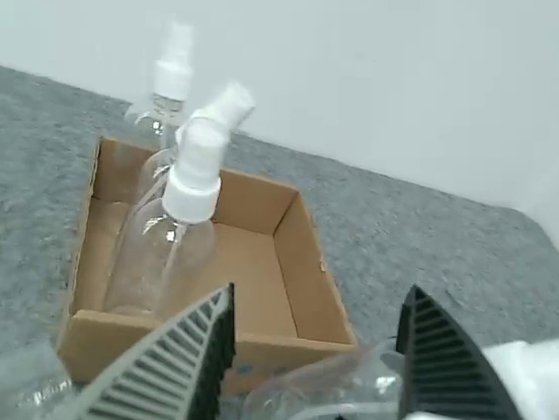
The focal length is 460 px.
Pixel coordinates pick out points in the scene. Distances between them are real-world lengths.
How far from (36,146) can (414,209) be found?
0.484 metres

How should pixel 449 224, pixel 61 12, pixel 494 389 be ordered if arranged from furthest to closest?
1. pixel 449 224
2. pixel 61 12
3. pixel 494 389

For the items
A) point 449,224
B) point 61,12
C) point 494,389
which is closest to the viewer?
point 494,389

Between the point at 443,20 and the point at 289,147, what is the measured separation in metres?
0.252

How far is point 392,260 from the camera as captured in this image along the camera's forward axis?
1.780 ft

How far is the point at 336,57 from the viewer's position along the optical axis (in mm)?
577

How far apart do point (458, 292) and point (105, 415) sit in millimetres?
526

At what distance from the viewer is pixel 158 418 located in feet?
0.272

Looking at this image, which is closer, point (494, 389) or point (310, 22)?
point (494, 389)

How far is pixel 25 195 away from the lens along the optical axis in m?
0.393

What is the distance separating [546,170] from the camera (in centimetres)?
77.2

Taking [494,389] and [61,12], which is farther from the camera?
[61,12]

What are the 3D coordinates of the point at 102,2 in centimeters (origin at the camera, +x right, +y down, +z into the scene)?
(-18.7, -21.9, 50.0)

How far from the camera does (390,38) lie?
57.0 cm

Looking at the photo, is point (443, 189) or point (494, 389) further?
point (443, 189)

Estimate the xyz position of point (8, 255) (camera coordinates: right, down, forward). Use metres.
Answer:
(-0.202, 0.034, 0.346)

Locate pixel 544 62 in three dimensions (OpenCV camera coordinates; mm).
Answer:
(359, -200, 623)

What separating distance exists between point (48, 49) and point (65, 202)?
223mm

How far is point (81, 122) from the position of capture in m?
0.499

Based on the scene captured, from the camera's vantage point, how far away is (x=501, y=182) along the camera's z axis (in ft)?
2.533

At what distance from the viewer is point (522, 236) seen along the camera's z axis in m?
0.738

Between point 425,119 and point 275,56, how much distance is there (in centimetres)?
24.2

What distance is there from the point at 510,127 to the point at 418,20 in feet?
0.811
